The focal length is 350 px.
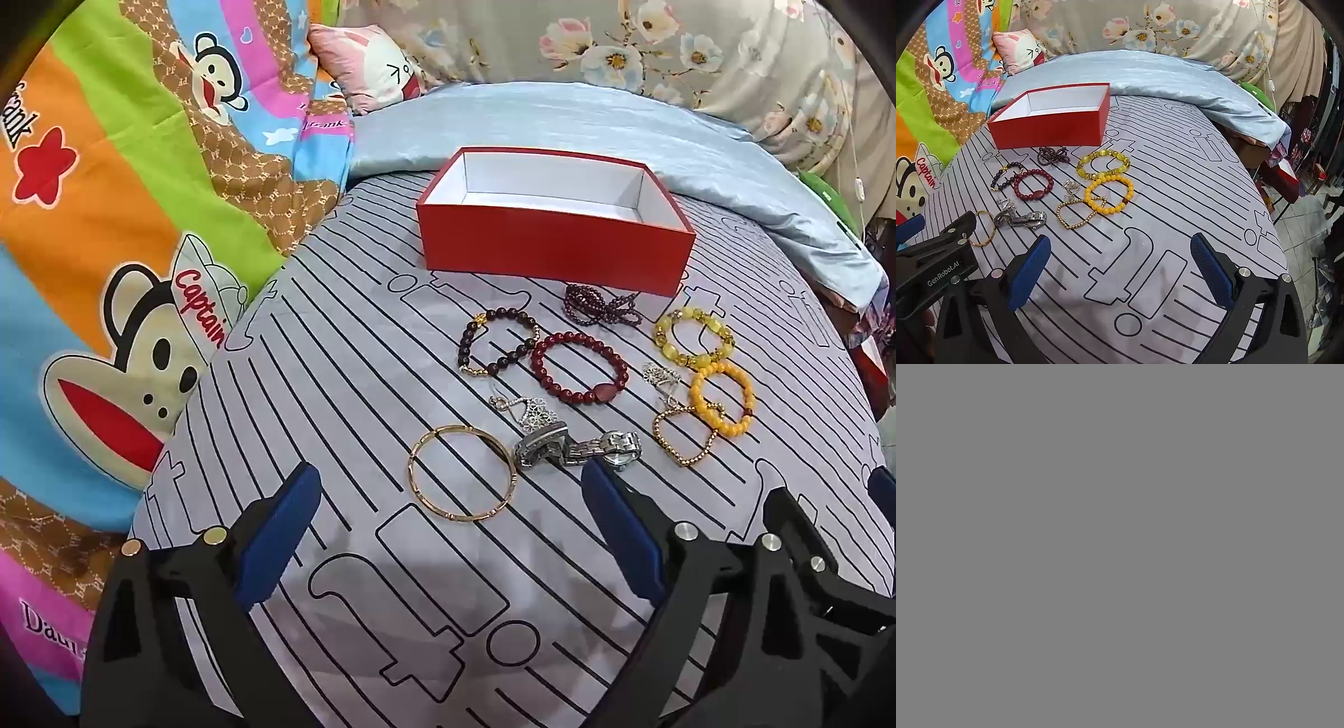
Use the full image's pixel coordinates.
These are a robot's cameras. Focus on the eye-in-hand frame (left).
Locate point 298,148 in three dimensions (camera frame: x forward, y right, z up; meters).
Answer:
(0.468, -0.255, 0.370)

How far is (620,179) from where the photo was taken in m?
0.340

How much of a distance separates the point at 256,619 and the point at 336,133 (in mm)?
679

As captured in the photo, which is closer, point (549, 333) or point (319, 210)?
point (549, 333)

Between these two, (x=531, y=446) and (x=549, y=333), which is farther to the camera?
(x=549, y=333)

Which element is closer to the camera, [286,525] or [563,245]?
[286,525]

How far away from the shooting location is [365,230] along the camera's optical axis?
14.35 inches

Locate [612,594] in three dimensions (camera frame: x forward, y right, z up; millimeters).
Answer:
(130, 82, -115)

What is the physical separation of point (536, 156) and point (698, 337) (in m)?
0.278

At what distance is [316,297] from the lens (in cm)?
29.6

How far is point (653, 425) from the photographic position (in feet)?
0.615

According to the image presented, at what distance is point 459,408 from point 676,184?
470mm

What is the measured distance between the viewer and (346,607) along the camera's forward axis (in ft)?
0.459

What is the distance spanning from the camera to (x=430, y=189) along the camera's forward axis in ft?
0.900

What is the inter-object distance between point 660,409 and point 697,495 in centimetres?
6.4

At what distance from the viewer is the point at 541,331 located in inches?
9.66

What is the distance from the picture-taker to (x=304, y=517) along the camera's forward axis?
0.098 metres
